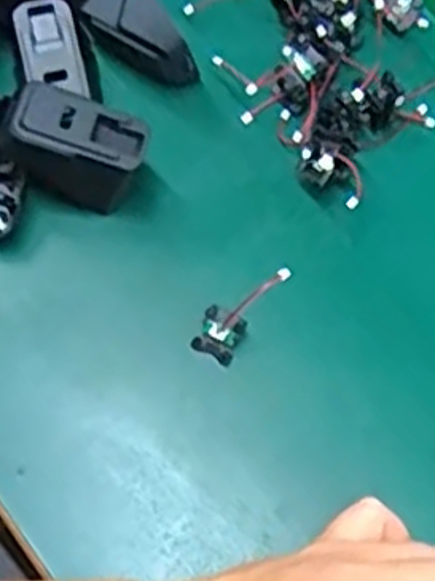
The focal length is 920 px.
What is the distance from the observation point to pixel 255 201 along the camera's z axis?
0.48 metres

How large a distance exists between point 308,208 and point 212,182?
0.176ft

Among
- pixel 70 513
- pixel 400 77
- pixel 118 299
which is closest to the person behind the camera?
pixel 70 513

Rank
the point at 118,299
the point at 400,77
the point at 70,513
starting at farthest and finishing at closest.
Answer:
the point at 400,77
the point at 118,299
the point at 70,513

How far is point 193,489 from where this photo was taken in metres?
0.42

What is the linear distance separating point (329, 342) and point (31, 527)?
167 mm

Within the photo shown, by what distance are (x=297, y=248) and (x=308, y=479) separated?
11.7cm

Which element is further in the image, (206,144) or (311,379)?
(206,144)

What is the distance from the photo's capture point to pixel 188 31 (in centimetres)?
51.1

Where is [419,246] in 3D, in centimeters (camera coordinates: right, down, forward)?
(10.2, -2.2, 46.7)

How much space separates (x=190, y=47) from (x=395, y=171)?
129 mm

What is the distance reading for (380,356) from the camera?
17.69 inches

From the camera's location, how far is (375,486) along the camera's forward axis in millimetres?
428

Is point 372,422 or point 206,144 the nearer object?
point 372,422

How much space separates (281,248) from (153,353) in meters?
0.08

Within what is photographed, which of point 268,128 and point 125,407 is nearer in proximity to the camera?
point 125,407

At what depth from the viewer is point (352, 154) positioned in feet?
1.59

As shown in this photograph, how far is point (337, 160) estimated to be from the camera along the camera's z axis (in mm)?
482

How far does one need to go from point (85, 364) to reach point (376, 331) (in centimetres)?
14.5

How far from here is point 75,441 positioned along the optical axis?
1.426 ft

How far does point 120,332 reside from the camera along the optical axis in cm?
45.8

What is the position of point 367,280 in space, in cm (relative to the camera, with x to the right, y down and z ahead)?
(7.5, -0.5, 46.2)

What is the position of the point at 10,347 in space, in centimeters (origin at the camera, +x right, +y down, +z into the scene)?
(-10.3, 2.8, 46.0)
